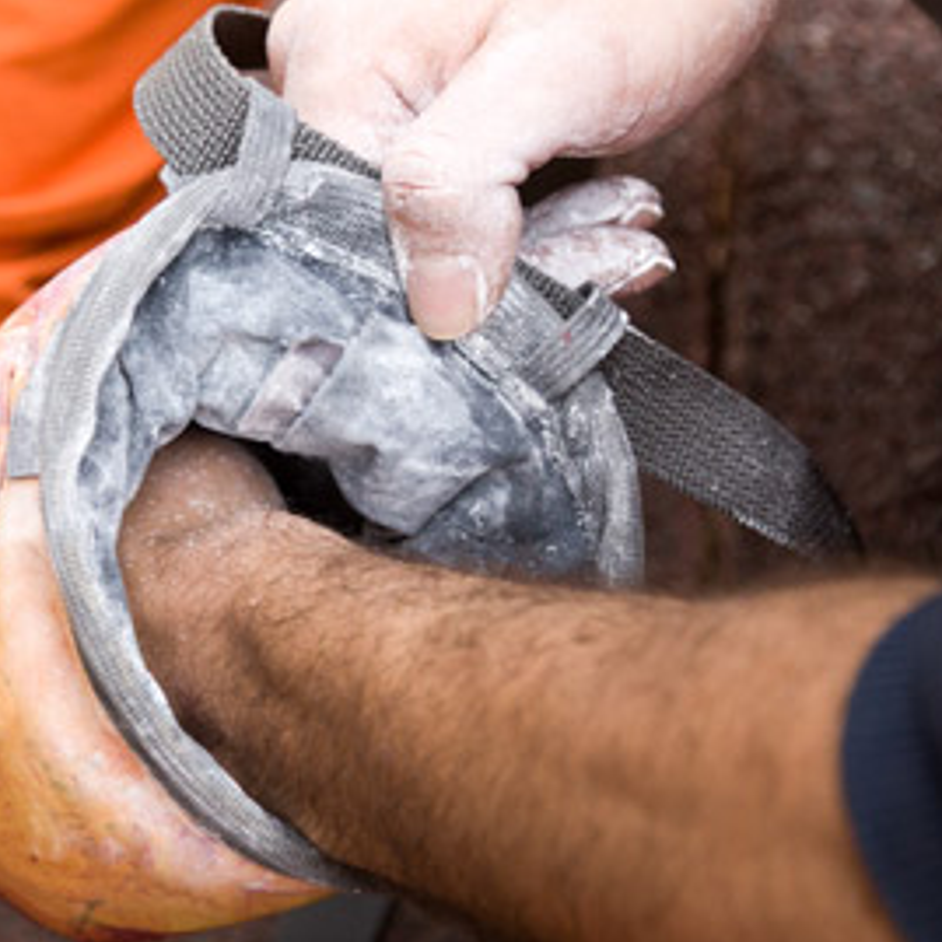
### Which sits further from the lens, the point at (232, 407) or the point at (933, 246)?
The point at (933, 246), it's more distant.

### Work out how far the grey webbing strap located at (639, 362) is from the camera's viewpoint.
I'd estimate 571 mm.

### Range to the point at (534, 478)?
565 mm, roughly.

